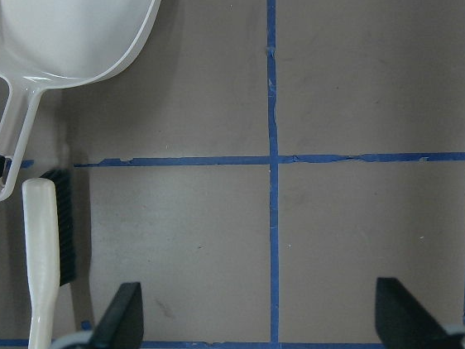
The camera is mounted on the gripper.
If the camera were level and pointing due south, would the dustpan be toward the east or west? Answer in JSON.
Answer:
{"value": "east"}
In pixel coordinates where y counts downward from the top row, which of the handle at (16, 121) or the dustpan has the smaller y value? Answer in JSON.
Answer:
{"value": "the dustpan"}
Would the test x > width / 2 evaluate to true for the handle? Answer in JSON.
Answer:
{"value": "no"}
